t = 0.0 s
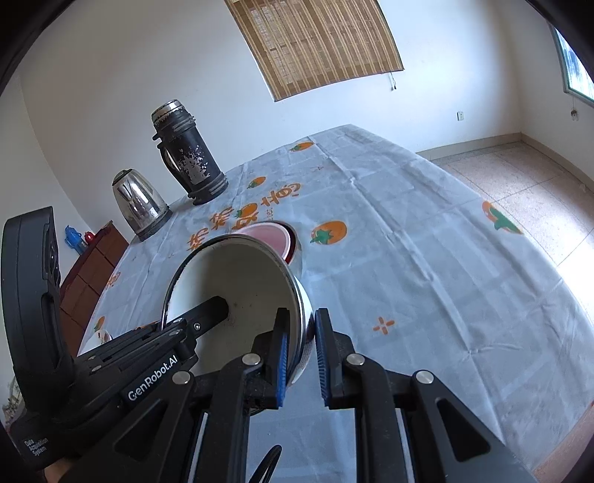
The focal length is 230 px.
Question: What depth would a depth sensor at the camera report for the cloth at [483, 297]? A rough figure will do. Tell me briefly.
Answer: Roughly 7 inches from the viewpoint.

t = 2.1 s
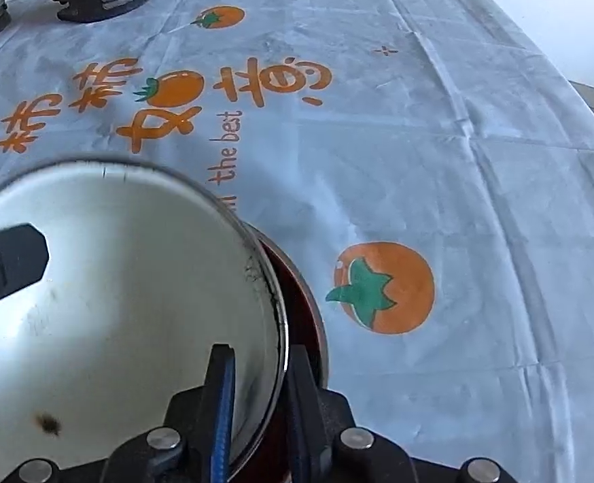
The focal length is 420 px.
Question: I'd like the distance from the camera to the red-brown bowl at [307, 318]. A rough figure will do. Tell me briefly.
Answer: Close to 5 inches.

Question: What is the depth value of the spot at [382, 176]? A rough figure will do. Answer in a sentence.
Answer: That's 10 inches.

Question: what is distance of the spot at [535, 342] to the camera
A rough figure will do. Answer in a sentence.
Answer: It's 7 inches away.

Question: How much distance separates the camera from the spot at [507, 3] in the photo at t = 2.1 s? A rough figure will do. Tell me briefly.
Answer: Maybe 59 inches.

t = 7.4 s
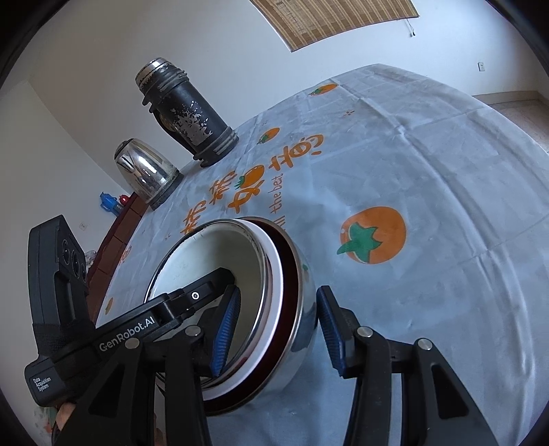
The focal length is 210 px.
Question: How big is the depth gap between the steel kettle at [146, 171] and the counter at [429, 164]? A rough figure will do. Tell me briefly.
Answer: Around 16 inches deeper.

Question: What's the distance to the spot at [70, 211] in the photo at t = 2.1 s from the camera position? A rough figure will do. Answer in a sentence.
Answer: The camera is 5 inches from the spot at [70, 211] in the photo at t = 2.1 s.

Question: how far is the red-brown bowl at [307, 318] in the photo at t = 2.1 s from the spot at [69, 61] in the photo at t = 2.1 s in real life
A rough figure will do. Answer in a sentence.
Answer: I get 15 inches.

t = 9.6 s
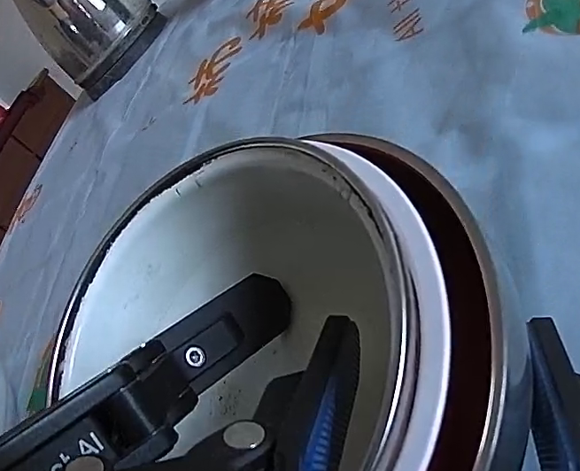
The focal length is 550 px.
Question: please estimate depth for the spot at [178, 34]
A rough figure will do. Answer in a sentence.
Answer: The spot at [178, 34] sits about 24 inches away.

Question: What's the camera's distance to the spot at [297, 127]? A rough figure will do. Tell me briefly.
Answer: 11 inches, roughly.

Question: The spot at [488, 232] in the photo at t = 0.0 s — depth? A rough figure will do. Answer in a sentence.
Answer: I'd say 9 inches.

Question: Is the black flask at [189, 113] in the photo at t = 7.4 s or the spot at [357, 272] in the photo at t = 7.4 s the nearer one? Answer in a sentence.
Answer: That's the spot at [357, 272] in the photo at t = 7.4 s.

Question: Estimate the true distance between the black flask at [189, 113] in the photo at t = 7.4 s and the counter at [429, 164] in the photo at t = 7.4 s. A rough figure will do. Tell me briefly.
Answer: Estimated: 19 inches.

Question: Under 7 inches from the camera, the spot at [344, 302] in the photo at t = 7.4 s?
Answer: Yes.

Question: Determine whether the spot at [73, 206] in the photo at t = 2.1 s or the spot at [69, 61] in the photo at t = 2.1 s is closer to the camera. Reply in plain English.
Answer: Looks like the spot at [73, 206] in the photo at t = 2.1 s.

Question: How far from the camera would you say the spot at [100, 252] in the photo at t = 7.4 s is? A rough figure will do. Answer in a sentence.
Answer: The spot at [100, 252] in the photo at t = 7.4 s sits about 64 inches away.

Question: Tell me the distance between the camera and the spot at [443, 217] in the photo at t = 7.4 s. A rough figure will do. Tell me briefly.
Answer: Roughly 5 inches from the viewpoint.

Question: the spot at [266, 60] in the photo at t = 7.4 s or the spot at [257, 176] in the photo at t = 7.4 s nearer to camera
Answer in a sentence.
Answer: The spot at [257, 176] in the photo at t = 7.4 s is closer.

